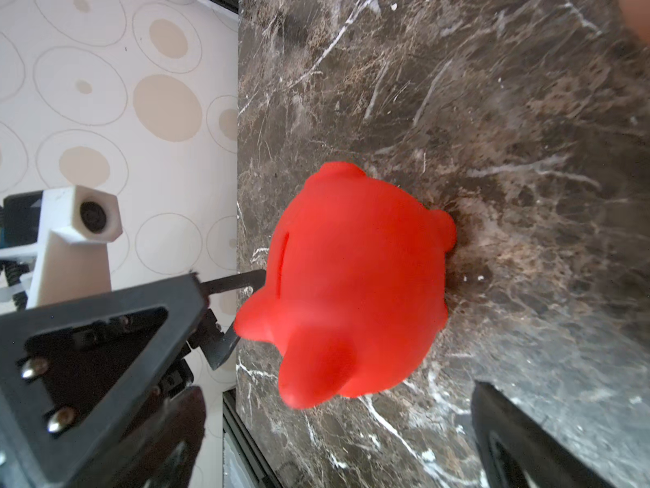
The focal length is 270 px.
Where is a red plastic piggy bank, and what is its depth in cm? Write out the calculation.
Position in the image: (349, 309)
Opposite edges: (293, 407), (403, 191)
Span in pixels = √((403 − 293)² + (407 − 191)²) = 242 px
Physical span ≈ 10.3 cm
Distance = focal length × physical span ÷ span in pixels = 270 × 10.3 ÷ 242 = 11.5 cm
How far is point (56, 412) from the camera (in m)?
0.105
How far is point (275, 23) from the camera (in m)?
0.368
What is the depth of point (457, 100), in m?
0.170
